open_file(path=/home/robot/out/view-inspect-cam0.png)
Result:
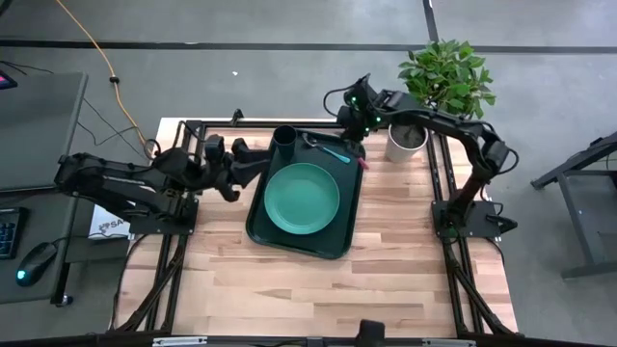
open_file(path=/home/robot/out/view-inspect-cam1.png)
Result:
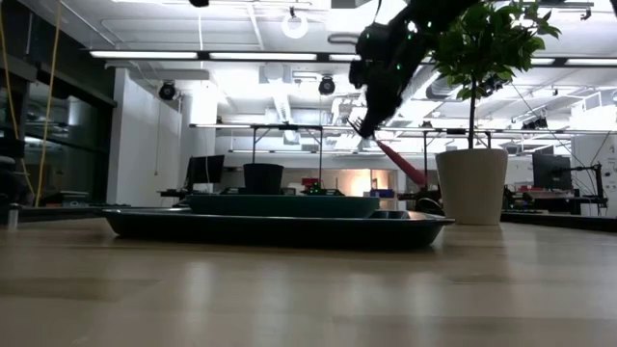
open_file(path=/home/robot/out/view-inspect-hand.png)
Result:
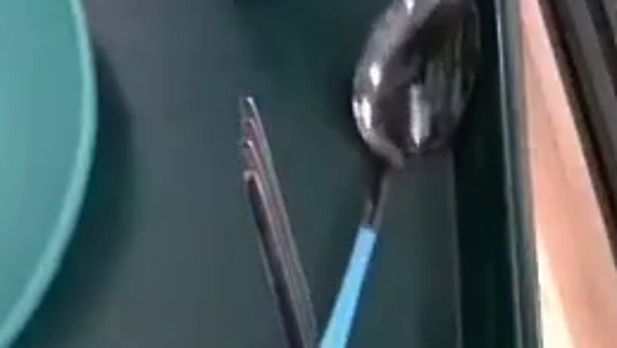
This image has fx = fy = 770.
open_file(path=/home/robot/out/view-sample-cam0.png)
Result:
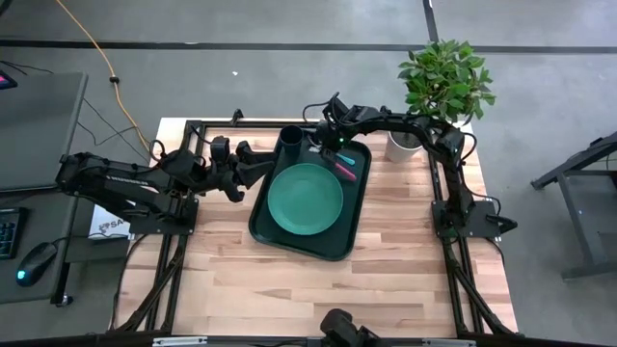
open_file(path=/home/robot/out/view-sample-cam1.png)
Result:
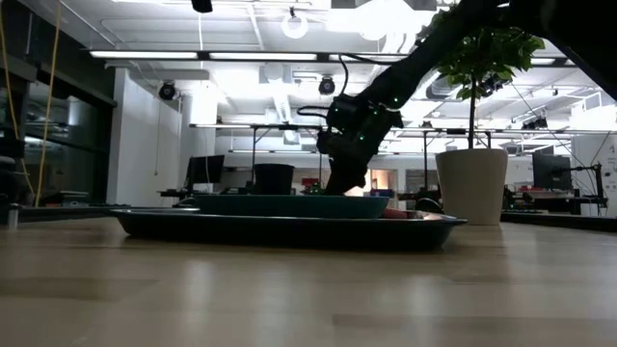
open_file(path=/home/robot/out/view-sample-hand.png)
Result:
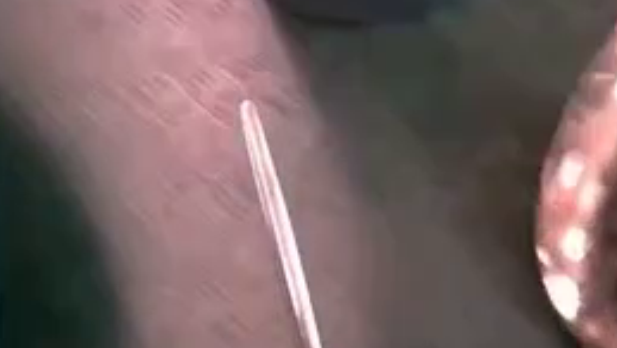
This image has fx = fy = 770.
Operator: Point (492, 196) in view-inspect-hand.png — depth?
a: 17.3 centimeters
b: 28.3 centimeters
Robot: b
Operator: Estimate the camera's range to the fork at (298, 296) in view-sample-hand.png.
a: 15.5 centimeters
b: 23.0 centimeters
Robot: a
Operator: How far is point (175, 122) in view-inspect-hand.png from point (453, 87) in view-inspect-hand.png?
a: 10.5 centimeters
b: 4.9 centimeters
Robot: a
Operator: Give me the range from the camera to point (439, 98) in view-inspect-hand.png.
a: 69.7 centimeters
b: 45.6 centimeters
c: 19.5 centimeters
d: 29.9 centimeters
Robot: d
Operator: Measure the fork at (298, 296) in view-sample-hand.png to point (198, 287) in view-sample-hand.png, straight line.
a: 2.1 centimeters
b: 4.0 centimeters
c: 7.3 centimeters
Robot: a
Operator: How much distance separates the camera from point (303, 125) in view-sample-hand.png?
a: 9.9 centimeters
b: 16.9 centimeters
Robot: b
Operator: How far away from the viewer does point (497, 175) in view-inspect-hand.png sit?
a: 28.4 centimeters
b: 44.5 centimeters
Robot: a
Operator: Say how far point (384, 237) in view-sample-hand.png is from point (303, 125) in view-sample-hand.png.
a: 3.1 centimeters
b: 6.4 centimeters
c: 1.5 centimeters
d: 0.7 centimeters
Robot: a
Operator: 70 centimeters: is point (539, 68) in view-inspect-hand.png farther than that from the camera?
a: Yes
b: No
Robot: b
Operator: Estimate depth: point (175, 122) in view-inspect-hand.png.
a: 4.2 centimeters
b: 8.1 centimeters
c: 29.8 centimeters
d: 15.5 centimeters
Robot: c
